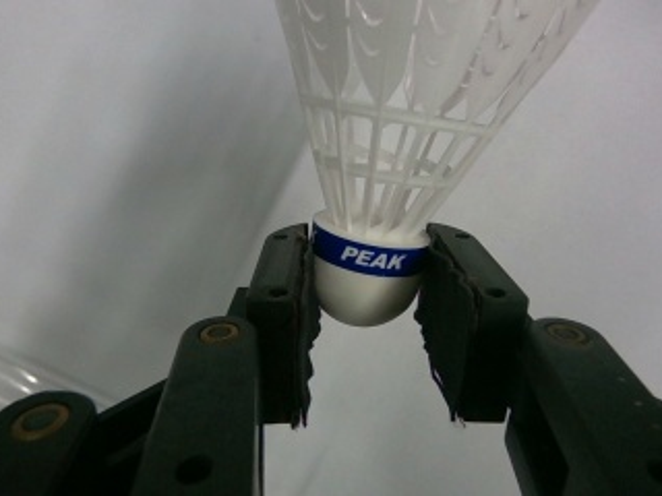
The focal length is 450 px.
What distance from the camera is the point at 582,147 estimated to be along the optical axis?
203 millimetres

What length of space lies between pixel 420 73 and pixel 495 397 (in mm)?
56

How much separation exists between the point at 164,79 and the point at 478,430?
215 millimetres

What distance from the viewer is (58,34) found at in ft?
0.61

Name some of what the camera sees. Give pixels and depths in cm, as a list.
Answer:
- shuttlecock [373, 265]: 8.9 cm

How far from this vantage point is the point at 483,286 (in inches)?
3.00

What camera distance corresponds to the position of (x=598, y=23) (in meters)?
0.20

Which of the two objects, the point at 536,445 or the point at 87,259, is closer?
the point at 536,445

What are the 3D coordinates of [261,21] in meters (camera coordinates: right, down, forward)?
(-0.029, -0.096, 0.190)

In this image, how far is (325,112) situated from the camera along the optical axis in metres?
0.08

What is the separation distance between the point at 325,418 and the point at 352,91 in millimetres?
173

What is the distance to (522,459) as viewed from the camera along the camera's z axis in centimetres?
7.0

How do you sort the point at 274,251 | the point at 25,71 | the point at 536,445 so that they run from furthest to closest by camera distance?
1. the point at 25,71
2. the point at 274,251
3. the point at 536,445

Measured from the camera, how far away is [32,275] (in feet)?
0.64

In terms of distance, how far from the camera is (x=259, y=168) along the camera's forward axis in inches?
7.73

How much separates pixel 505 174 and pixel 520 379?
0.15 metres

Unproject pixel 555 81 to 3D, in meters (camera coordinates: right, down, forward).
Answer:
(0.100, -0.074, 0.199)

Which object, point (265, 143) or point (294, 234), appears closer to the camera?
point (294, 234)
